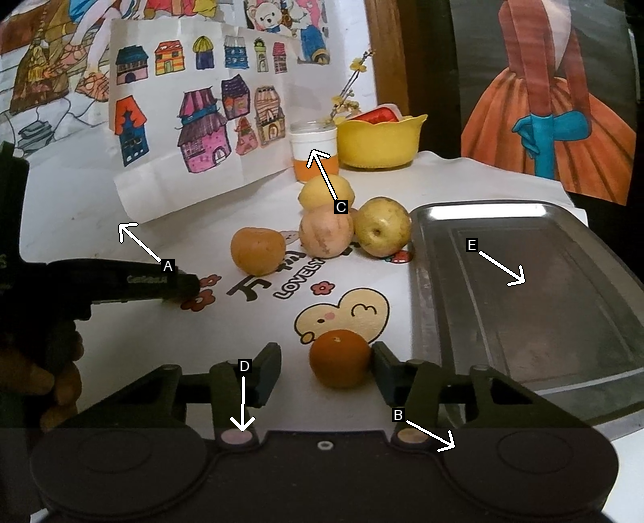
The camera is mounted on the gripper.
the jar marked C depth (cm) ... 47.4
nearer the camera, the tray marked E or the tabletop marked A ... tray
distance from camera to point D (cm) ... 5.8
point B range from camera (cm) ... 4.9
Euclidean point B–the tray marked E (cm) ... 21.4
